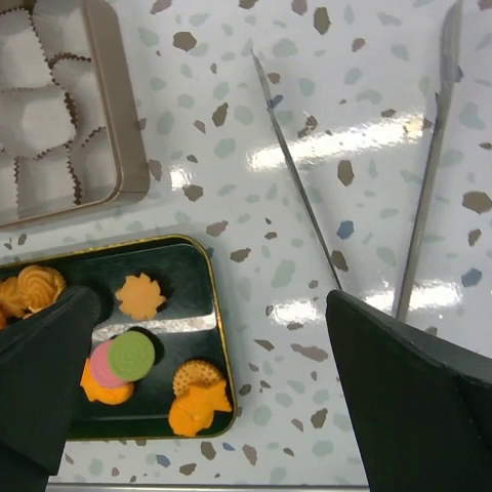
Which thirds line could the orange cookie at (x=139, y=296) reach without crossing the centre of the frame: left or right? left
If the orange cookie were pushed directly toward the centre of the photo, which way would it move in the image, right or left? right
